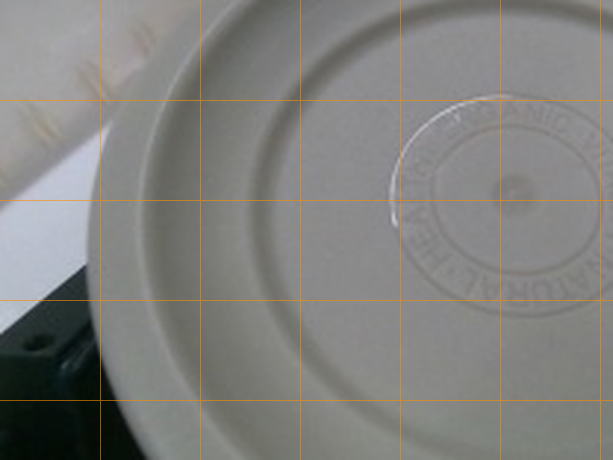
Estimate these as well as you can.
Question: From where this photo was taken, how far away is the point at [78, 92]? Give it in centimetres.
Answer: 24.7 centimetres

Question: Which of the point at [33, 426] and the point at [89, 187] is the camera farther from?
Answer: The point at [89, 187]

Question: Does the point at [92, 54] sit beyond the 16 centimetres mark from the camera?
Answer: Yes

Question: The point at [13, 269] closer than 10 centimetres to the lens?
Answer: No

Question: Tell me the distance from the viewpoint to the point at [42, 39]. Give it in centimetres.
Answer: 23.0 centimetres

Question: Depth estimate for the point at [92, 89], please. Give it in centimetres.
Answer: 25.0 centimetres

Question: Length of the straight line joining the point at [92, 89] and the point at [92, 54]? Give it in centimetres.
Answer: 1.3 centimetres

